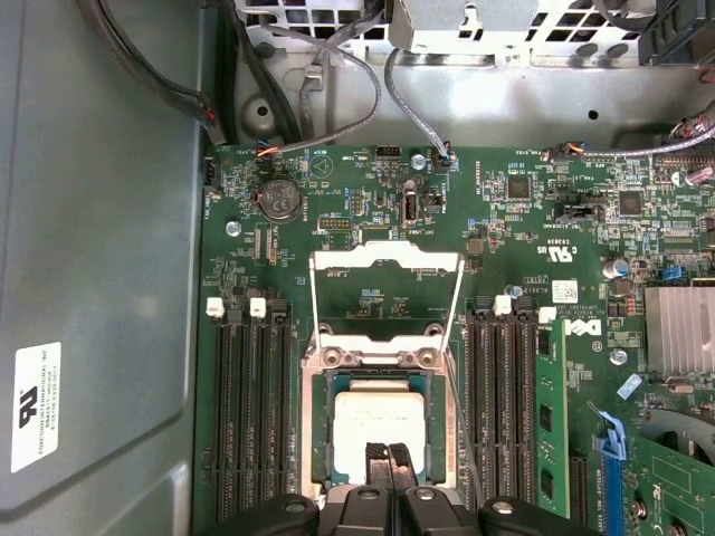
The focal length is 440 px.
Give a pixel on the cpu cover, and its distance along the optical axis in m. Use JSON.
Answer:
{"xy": [385, 250], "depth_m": 0.169}

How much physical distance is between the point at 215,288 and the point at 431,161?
129 mm

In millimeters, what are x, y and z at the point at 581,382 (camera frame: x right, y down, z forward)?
(112, 55, 219)

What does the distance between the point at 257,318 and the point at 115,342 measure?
0.225ft

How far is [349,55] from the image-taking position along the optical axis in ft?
0.69

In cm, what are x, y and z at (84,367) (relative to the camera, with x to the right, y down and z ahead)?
(-8.4, 2.9, 13.4)

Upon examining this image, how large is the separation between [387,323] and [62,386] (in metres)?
0.14

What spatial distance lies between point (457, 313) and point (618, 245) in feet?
0.30

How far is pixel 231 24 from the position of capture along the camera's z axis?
0.24 m

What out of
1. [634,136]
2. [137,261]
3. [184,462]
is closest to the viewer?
[137,261]

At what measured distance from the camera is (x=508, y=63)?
247 mm

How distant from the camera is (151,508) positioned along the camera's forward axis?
0.615 feet

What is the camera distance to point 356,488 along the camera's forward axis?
0.11 meters

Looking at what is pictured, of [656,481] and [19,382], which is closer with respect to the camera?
[19,382]

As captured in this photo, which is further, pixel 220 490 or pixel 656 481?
pixel 220 490

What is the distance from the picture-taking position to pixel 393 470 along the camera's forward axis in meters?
0.13

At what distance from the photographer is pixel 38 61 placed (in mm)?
114

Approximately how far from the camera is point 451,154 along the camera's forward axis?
228 mm
